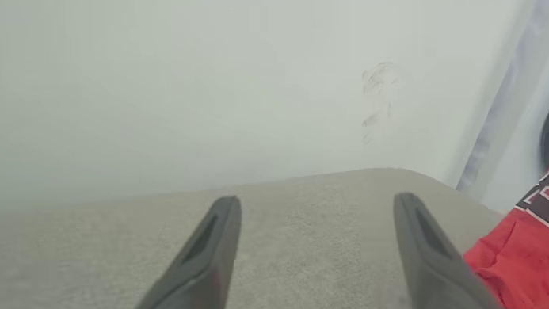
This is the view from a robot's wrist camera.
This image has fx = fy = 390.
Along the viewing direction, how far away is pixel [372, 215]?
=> Around 0.429 metres.
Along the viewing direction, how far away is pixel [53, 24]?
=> Around 0.473 metres.
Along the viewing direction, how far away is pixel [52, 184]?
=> Around 0.534 metres.
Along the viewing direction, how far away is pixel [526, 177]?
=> Around 1.064 metres.
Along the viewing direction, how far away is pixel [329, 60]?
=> Around 0.700 metres.
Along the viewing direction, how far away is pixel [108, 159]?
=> Around 0.559 metres.
